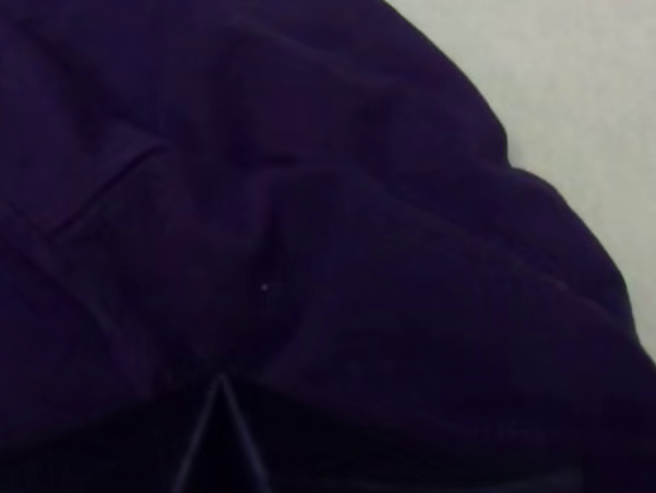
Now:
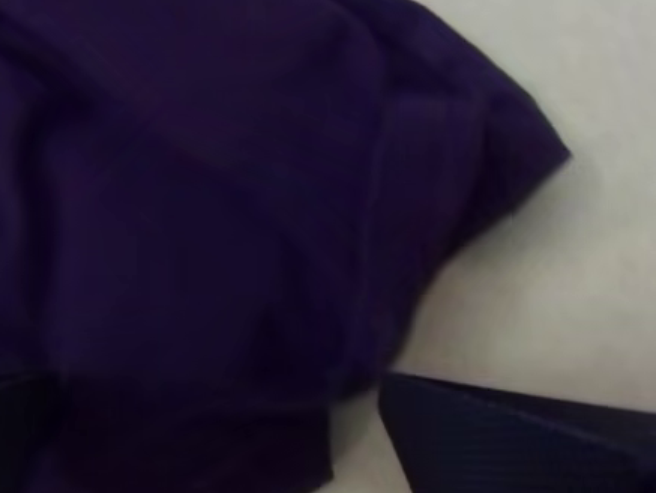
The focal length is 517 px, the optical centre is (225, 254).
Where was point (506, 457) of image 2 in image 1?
on the gripper
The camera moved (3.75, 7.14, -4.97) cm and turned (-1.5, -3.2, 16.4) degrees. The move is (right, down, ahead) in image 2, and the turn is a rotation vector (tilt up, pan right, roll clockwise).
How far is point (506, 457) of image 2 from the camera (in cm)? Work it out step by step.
Same point in image 1: it moves with the camera, so can't triangulate
Depth by eye ≈ 6.2 cm
